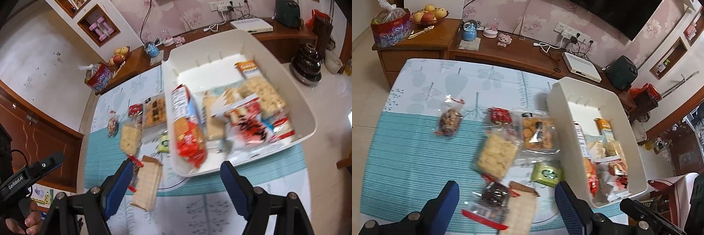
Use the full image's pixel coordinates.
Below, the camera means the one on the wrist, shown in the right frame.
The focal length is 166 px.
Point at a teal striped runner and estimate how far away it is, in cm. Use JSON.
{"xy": [403, 163], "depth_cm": 27.6}
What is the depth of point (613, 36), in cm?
101.8
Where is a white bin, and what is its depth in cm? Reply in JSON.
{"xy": [559, 120], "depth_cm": 35.7}
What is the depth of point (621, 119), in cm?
41.0
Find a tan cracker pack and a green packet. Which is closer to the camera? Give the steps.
Tan cracker pack: at (516, 220), depth: about 27.5 cm
Green packet: at (546, 173), depth: about 32.8 cm
Depths: 27.5 < 32.8
Closer to the camera: tan cracker pack
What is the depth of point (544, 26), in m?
1.053
